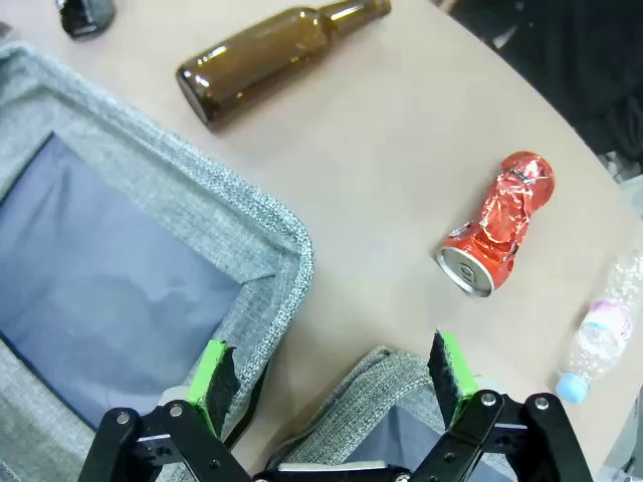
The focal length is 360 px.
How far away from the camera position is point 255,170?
26.8 cm

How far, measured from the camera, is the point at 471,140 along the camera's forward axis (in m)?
0.300

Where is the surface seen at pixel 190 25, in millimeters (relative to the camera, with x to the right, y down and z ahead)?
(-121, -204, 277)

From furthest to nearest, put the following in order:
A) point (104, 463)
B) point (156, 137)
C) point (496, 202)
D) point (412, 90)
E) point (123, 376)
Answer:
point (412, 90)
point (496, 202)
point (123, 376)
point (156, 137)
point (104, 463)

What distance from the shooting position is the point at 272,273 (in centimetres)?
23.7

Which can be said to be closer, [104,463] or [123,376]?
[104,463]

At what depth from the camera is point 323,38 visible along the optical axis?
0.249m

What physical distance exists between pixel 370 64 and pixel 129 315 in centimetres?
28.5

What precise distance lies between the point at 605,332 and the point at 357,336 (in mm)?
272

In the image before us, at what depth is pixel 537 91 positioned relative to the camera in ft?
1.063

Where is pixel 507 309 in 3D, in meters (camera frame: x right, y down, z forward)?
(0.159, 0.053, 0.283)

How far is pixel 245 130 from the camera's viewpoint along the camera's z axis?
0.271 metres

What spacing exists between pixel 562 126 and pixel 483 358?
0.264 meters

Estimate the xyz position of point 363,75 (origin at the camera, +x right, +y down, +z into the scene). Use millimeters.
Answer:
(36, -150, 293)

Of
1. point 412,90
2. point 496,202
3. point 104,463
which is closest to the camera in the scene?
point 104,463

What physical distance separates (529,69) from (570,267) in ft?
0.726

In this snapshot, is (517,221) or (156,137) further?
(517,221)

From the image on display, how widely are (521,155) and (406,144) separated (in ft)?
0.329

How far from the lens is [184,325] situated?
23.9 cm

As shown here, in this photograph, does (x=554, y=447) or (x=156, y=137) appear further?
(x=156, y=137)

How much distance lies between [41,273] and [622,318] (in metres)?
0.547

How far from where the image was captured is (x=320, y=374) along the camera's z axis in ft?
0.833

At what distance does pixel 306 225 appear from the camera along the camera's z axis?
268mm
